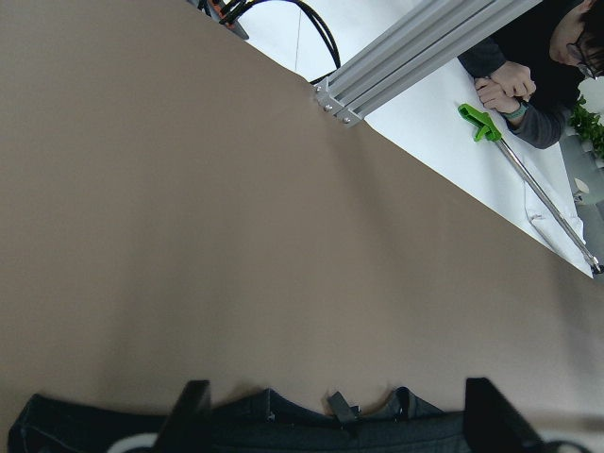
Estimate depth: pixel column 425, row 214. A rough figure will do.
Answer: Pixel column 425, row 214 has a depth from the camera of 63 centimeters.
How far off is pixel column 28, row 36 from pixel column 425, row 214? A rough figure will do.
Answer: Between pixel column 425, row 214 and pixel column 28, row 36, the distance is 50 centimeters.
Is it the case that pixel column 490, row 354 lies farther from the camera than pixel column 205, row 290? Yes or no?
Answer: yes
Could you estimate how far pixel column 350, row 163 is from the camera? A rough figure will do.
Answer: The depth of pixel column 350, row 163 is 55 centimeters.
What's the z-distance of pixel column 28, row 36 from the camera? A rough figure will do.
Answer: Seen from the camera, pixel column 28, row 36 lies at a depth of 34 centimeters.
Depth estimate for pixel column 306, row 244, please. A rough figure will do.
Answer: The z-distance from the camera to pixel column 306, row 244 is 45 centimeters.
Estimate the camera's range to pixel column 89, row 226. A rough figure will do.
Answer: From the viewpoint of this photo, pixel column 89, row 226 is 31 centimeters away.
